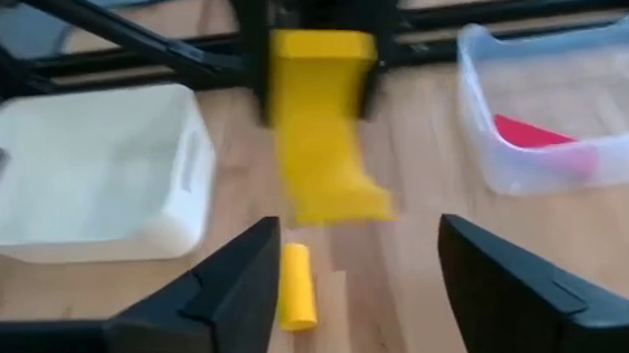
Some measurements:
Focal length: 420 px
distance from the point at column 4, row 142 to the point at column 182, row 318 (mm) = 436
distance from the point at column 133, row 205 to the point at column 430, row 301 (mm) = 288
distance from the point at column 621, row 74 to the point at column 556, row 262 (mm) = 223
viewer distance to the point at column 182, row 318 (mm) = 60
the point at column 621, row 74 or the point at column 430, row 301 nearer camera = point at column 430, row 301
